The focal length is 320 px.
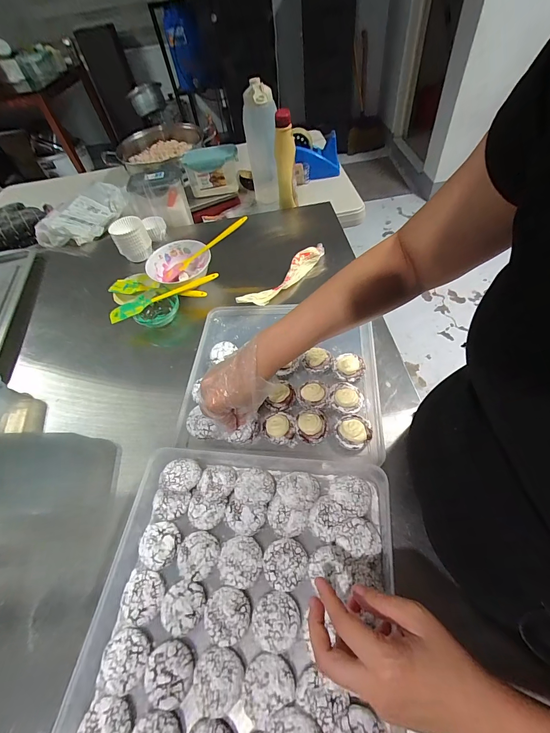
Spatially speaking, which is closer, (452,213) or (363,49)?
(452,213)

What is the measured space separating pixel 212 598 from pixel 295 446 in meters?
0.20

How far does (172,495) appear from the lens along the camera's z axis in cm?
40.9

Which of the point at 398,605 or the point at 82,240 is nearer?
the point at 398,605

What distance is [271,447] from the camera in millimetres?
453

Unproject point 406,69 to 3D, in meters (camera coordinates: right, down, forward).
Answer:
(0.778, -1.762, 1.904)

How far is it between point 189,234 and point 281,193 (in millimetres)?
262

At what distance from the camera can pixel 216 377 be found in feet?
1.25

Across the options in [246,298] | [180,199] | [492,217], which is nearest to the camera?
[492,217]

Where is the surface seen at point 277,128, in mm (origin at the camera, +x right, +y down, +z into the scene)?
(6, -535, 722)

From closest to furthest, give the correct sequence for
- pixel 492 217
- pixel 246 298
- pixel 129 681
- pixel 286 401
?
pixel 492 217 → pixel 129 681 → pixel 286 401 → pixel 246 298

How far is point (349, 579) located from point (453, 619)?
5.60 inches

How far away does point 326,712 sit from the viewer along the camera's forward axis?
0.924 feet

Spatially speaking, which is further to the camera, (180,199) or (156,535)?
(180,199)

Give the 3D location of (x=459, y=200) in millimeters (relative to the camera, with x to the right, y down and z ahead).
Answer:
(147, -132, 256)

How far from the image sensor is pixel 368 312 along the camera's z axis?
35.8cm

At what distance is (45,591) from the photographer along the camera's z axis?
0.39m

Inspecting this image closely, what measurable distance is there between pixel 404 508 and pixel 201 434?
27.6 centimetres

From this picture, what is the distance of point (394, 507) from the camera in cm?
38.6

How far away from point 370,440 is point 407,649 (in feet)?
0.76

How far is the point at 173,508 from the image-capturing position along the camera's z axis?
1.324 feet

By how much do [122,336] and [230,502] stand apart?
38.7cm

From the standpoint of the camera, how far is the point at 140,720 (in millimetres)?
297
